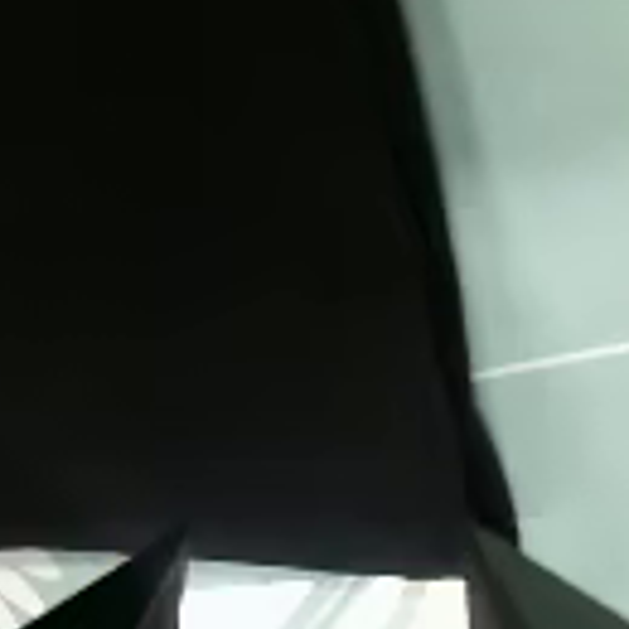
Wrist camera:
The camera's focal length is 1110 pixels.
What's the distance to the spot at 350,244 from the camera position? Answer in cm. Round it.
Looks like 22 cm.
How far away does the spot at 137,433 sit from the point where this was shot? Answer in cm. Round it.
26 cm, roughly.
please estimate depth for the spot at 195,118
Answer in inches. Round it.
It's about 9 in away.
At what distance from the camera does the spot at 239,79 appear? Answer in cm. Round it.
21 cm.
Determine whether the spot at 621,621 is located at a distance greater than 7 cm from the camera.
Yep
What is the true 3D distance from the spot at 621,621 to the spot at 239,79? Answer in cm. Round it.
12 cm
